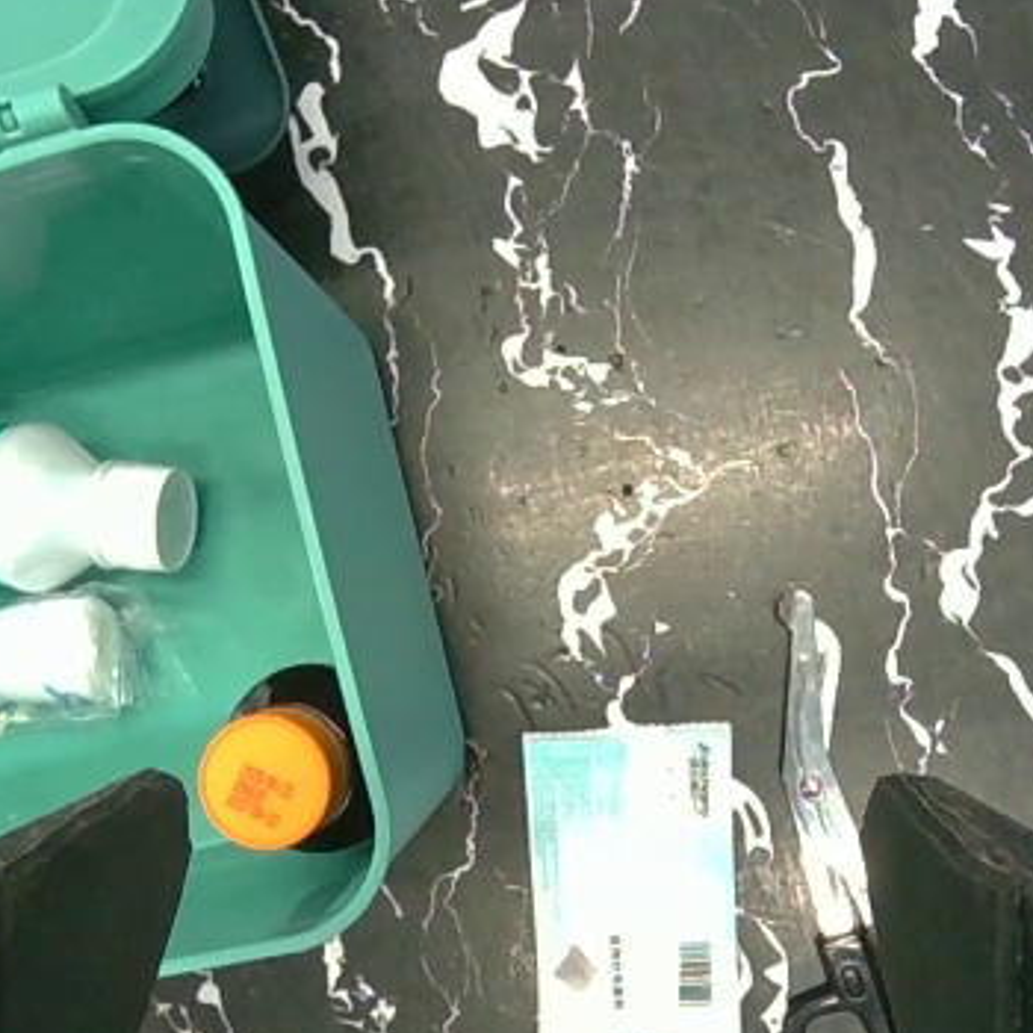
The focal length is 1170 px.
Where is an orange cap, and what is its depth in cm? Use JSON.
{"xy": [273, 774], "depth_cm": 24.0}
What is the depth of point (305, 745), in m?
0.239
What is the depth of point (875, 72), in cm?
32.3
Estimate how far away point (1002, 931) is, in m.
0.104
